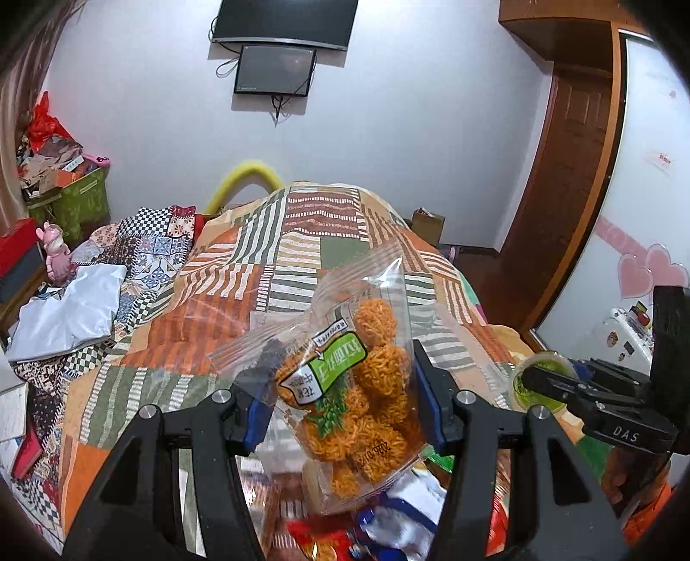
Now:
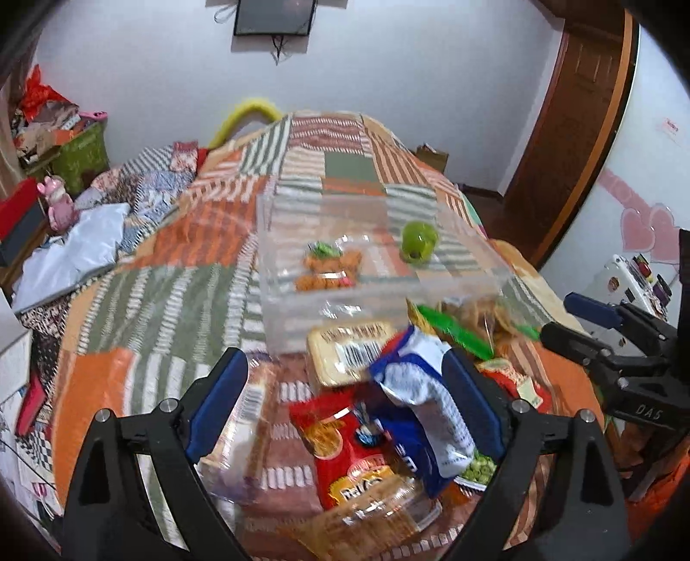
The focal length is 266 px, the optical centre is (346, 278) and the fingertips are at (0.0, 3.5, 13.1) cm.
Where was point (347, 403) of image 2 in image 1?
[341, 526]
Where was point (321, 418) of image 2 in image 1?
[318, 538]
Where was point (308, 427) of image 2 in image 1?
[306, 545]
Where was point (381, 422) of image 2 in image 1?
[369, 548]
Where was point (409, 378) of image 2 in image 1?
[394, 523]
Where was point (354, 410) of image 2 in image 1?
[346, 532]
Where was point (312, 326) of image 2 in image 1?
[306, 459]
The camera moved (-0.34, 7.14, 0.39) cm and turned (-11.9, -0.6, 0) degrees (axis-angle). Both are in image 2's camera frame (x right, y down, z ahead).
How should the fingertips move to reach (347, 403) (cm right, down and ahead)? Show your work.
In image 1: (341, 526)
Lens distortion: too large to triangulate
Depth by eye ~ 16.6 cm
Right of the camera ~ 0.1 cm
Down from the camera ~ 8.4 cm
From the fingertips = (right, down, depth) - fingertips = (0.1, 8.4, 16.6) - (0.0, 3.5, 13.1) = (0.1, 4.9, 3.5) cm
Would closing now pinch that exact spot? no
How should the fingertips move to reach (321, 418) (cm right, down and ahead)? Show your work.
In image 1: (318, 538)
Lens distortion: too large to triangulate
Depth by eye ~ 15.6 cm
Right of the camera ~ -1.6 cm
Down from the camera ~ 9.1 cm
From the fingertips = (right, down, depth) - fingertips = (-1.6, 9.1, 15.6) - (0.0, 3.5, 13.1) = (-1.6, 5.6, 2.5) cm
Would closing now pinch that exact spot? no
